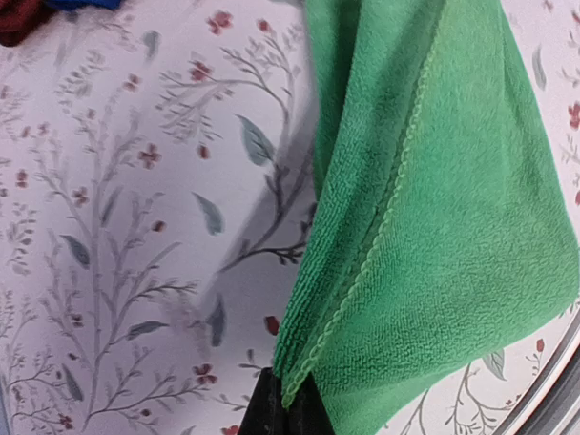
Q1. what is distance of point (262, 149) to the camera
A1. About 0.166 meters.

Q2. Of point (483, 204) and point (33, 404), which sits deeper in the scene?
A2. Point (33, 404).

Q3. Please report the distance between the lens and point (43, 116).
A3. About 0.196 meters.

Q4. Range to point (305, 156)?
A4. About 0.163 meters.

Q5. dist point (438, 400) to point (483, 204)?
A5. About 0.109 meters.

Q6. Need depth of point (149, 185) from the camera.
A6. About 0.177 meters.

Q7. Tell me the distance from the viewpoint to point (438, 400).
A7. About 0.149 meters.

